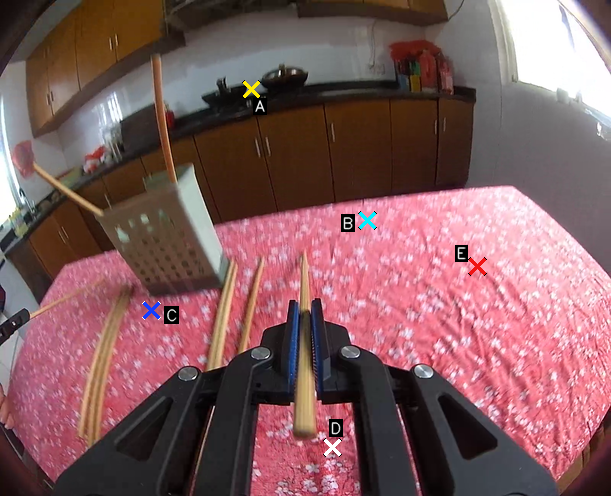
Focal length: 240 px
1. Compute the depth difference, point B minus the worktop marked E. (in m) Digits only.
0.111
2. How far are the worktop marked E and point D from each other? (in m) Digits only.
0.262
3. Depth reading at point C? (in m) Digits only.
0.262
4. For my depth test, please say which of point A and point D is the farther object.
point A
